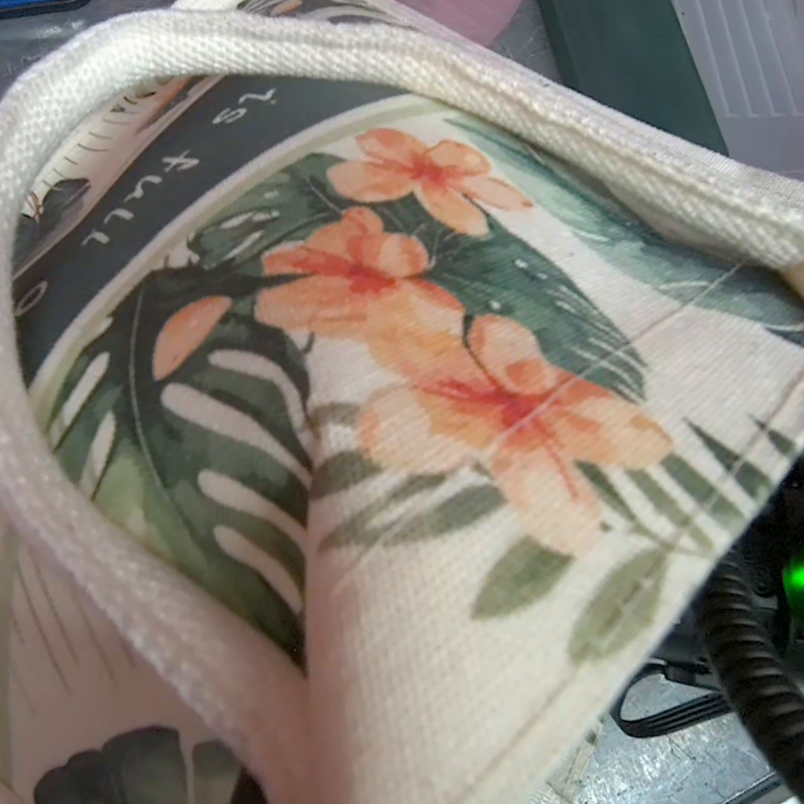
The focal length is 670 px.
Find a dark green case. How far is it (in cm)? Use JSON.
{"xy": [617, 43], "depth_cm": 40.6}
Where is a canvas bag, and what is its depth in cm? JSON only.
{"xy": [525, 423], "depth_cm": 9.6}
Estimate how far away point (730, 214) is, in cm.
12.3
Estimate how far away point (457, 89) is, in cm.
15.5
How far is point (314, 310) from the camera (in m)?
0.115
